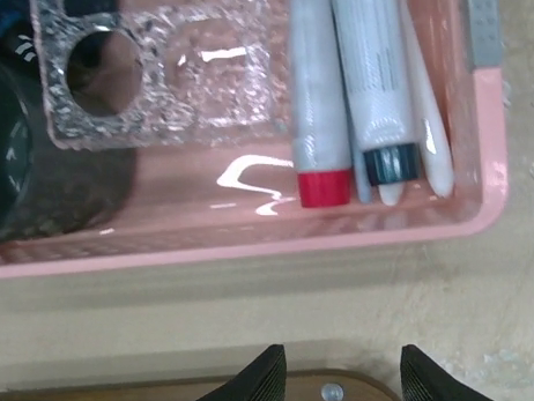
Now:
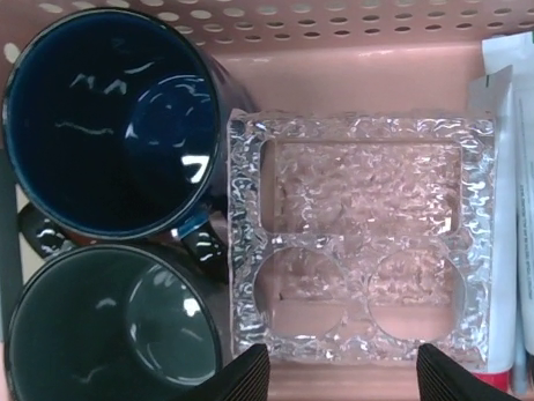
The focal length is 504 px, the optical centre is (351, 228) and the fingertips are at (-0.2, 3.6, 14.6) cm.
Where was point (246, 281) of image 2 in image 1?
[55, 67]
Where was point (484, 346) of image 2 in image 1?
[307, 135]
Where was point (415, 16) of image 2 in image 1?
out of view
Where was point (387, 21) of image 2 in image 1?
out of view
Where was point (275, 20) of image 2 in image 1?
out of view
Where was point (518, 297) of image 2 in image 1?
[347, 98]
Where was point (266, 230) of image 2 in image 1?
[71, 20]
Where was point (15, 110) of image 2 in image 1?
out of view
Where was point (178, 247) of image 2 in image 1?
[1, 50]
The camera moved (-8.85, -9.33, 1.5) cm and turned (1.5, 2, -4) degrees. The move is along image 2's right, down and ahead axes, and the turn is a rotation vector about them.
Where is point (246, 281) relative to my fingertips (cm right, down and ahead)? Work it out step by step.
Match in image 1: (55, 67)
Lens distortion: small
Without the rotation = (55, 67) rotated by (-1.5, -2, 4) degrees = (45, 57)
Disparity in y = 57 - 281 = -224 px
Pixels from centre = 57 - 228 = -171 px
Depth = (focal length * move down - pixels from centre * move ahead) / disparity = (504 * (-9.33) - (-171) * 1.5) / (-224) = (-4702.32 - (-256.5)) / (-224) = -4445.82 / (-224) = 19.8 cm
Right of the camera = (x - centre x) * depth / focal length = (246 - 351) * 19.8 / 504 = -4.1 cm
Down from the camera = (y - centre y) * depth / focal length = (281 - 228) * 19.8 / 504 = 2.1 cm
Offset = (right, down, depth) - fingertips = (-4.1, 2.1, 19.8) - (-0.2, 3.6, 14.6) = (-3.9, -1.5, 5.2) cm
Is that point where the fingertips would close? no
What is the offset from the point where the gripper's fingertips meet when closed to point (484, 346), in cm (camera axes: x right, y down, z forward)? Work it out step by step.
Match in image 1: (307, 135)
Lens distortion: small
Without the rotation = (307, 135) rotated by (-1.5, -2, 4) degrees = (296, 145)
Disparity in y = 145 - 346 = -201 px
Pixels from centre = 145 - 228 = -83 px
Depth = (focal length * move down - pixels from centre * move ahead) / disparity = (504 * (-9.33) - (-83) * 1.5) / (-201) = (-4702.32 - (-124.5)) / (-201) = -4577.82 / (-201) = 22.8 cm
Right of the camera = (x - centre x) * depth / focal length = (484 - 351) * 22.8 / 504 = 6.0 cm
Down from the camera = (y - centre y) * depth / focal length = (346 - 228) * 22.8 / 504 = 5.3 cm
Offset = (right, down, depth) - fingertips = (6.0, 5.3, 22.8) - (-0.2, 3.6, 14.6) = (6.2, 1.7, 8.2) cm
Is that point where the fingertips would close? no
